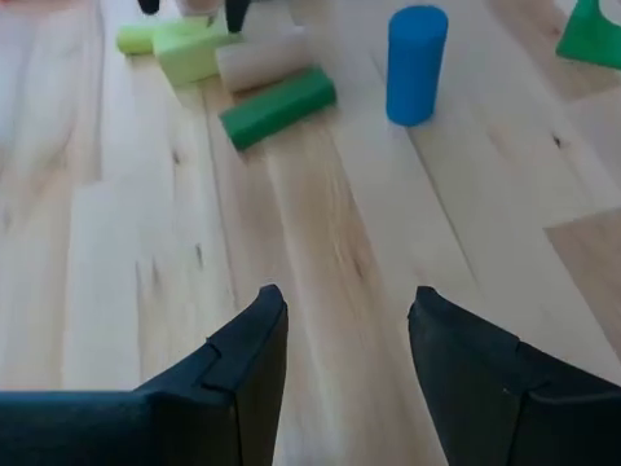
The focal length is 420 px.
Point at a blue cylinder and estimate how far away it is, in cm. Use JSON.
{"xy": [415, 64], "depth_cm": 21.7}
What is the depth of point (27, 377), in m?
0.220
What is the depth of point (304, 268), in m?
0.225
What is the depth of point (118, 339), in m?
0.222
